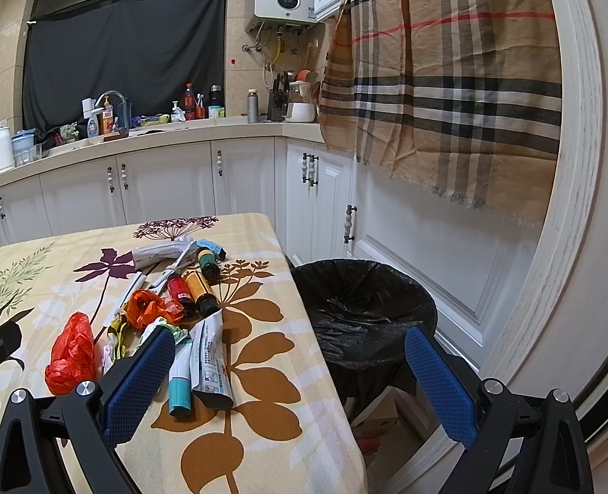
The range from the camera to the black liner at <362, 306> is 55.6 centimetres.
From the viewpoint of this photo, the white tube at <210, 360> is 19.2 centimetres away.
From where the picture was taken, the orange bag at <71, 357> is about 15.3 centimetres away.
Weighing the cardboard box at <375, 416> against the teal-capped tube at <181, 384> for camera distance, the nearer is the teal-capped tube.
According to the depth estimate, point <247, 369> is 21.8 centimetres from the camera.
